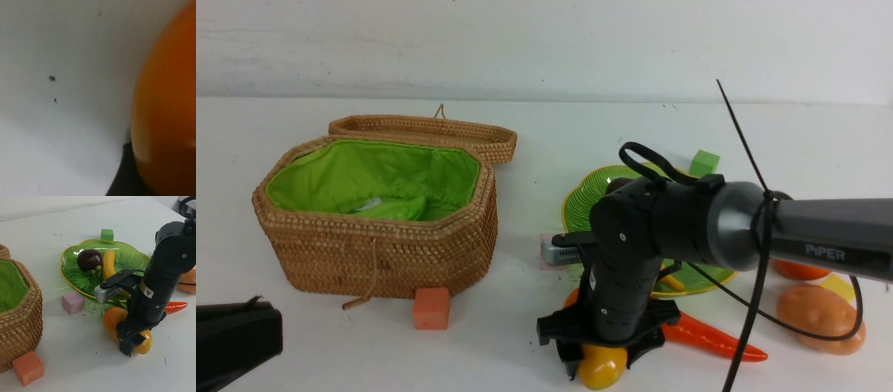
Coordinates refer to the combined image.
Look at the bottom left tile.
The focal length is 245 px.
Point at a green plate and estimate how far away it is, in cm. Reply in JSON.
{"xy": [127, 254], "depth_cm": 67.9}
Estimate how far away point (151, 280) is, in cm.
36.8
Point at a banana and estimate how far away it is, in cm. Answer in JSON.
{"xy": [108, 264], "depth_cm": 60.4}
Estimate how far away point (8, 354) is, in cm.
38.4
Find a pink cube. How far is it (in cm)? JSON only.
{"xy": [72, 302], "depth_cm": 50.2}
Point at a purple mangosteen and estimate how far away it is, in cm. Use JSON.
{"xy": [88, 260], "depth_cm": 58.3}
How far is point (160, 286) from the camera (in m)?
0.368
